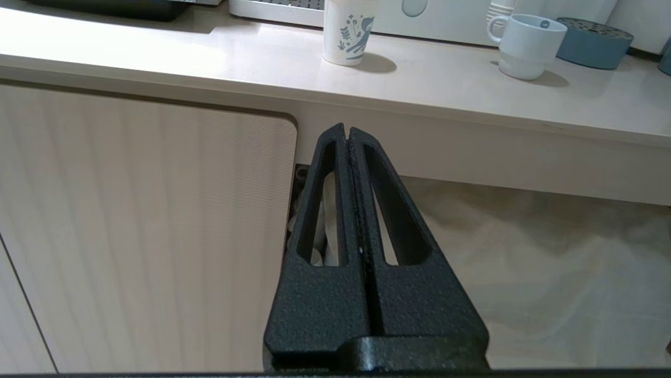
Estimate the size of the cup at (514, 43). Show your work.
True span ≈ 9.2 cm
Opposite edges: (489, 36), (555, 55)
Span in pixels = √((555 - 489)² + (55 - 36)²) = 69 px
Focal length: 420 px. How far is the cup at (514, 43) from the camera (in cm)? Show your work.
Depth = focal length · true span / span in pixels = 420 · 9.2 / 69 = 56.0 cm
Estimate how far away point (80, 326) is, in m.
0.71
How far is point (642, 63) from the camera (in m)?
0.74
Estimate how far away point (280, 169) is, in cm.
51.6
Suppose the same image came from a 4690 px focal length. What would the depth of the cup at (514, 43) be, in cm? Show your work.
Depth = focal length · true span / span in pixels = 4690 · 9.2 / 69 = 625.3 cm
